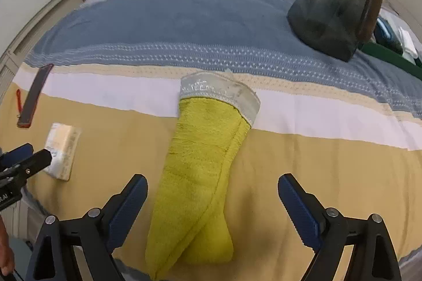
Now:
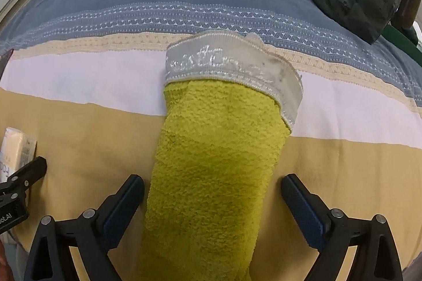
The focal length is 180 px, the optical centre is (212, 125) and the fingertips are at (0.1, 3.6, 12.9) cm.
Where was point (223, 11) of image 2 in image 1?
[219, 50]
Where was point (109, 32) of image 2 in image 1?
[142, 64]
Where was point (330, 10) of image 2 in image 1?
[305, 40]
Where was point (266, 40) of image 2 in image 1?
[245, 70]
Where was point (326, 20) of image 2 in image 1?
[301, 48]
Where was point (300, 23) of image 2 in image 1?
[275, 54]
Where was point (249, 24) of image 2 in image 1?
[236, 59]
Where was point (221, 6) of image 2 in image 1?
[218, 46]
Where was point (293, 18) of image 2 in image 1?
[270, 50]
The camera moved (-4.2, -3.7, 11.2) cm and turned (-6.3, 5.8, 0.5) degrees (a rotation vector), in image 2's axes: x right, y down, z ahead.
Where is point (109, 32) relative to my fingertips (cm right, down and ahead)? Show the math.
Same point in image 1: (142, 64)
Lens distortion: too large to triangulate
Estimated depth ≈ 14.1 cm
Right of the camera ≈ -10.4 cm
Down from the camera ≈ -9.4 cm
Offset = (right, down, depth) − fingertips = (-10.4, -9.4, 14.1) − (0.1, 3.6, 12.9) = (-10.5, -13.0, 1.2) cm
Is that point where the fingertips would close? no
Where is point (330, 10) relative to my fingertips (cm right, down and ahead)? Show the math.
Same point in image 1: (305, 40)
Lens distortion: too large to triangulate
Estimated depth ≈ 16.1 cm
Right of the camera ≈ 15.7 cm
Down from the camera ≈ -15.2 cm
Offset = (right, down, depth) − fingertips = (15.7, -15.2, 16.1) − (0.1, 3.6, 12.9) = (15.6, -18.8, 3.2) cm
Is that point where the fingertips would close? no
